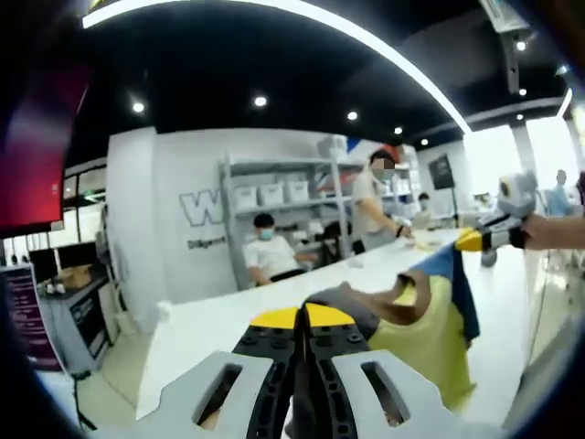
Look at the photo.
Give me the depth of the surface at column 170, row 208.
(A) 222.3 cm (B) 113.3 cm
(A)
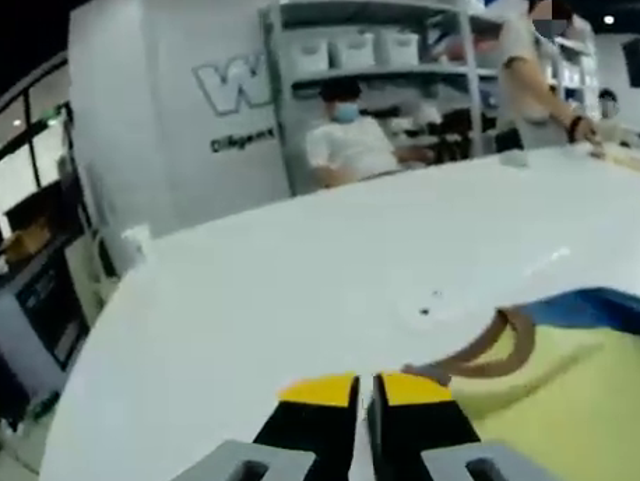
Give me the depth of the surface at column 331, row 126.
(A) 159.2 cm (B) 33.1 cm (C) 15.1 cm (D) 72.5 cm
(A)
